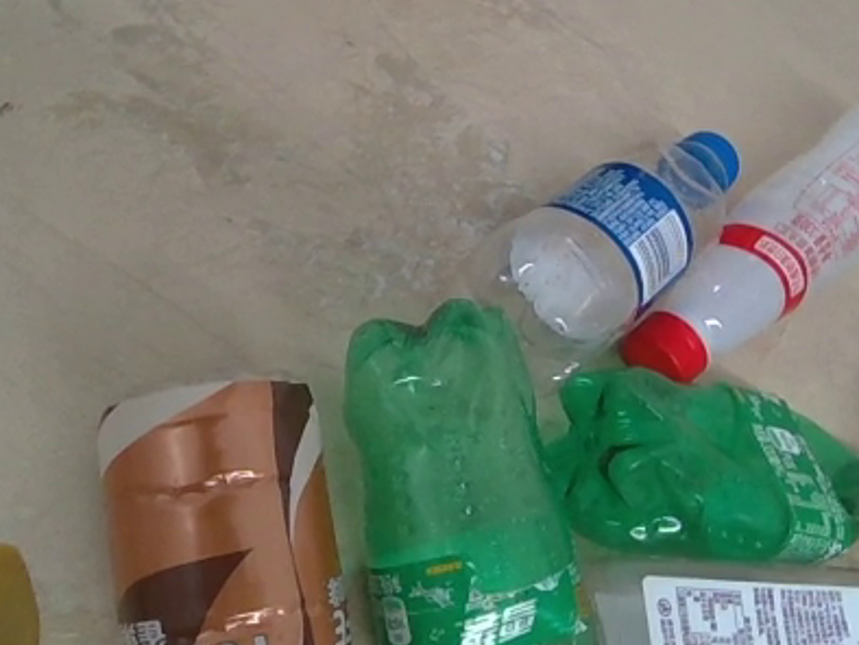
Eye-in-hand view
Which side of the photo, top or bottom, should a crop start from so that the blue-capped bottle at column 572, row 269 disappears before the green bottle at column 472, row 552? Top.
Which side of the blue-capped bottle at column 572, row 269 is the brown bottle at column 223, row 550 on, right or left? Left.
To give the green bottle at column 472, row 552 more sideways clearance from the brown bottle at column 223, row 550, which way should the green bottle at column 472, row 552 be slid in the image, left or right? Right.
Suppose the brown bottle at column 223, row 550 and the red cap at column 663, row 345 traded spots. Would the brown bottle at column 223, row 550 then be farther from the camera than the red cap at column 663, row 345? Yes.
